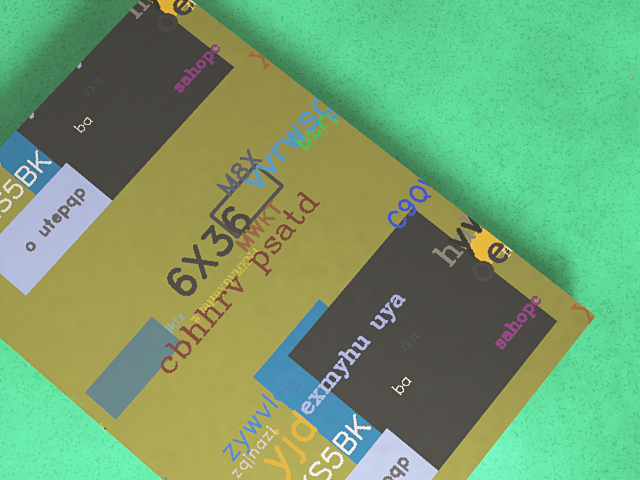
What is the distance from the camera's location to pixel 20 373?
1.581 ft

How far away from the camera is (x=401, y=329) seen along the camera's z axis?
0.468m

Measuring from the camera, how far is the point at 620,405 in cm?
47.8

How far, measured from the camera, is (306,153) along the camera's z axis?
487mm

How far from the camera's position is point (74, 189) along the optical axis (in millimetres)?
483

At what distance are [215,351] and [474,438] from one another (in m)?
0.105

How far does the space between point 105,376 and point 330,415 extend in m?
0.088

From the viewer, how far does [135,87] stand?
19.45 inches

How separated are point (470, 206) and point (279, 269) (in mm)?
86

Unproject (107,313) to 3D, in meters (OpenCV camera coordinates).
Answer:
(-0.083, 0.029, 0.470)

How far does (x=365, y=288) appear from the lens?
472 millimetres

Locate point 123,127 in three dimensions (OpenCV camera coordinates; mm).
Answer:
(-80, -46, 490)

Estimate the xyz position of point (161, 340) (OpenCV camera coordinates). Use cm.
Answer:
(-6.2, 3.9, 46.7)

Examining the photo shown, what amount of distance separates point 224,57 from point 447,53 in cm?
9.7

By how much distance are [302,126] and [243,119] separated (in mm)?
24

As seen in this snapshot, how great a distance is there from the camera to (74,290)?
0.472 meters

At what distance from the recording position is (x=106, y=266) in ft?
1.558

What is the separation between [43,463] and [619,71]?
0.290m
